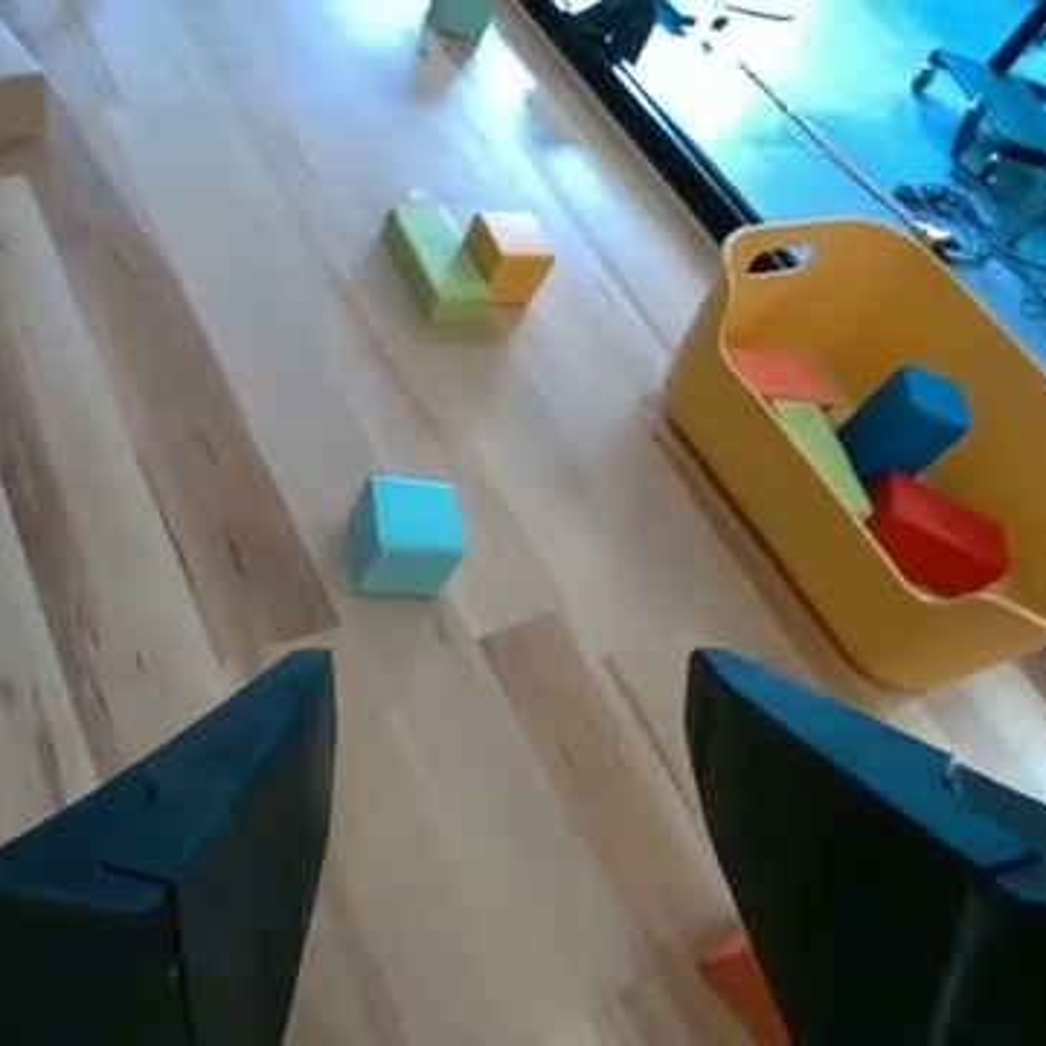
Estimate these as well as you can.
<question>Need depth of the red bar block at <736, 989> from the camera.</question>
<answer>0.278 m</answer>
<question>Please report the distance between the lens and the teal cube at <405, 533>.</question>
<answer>0.305 m</answer>
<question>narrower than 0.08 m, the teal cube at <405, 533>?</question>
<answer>yes</answer>
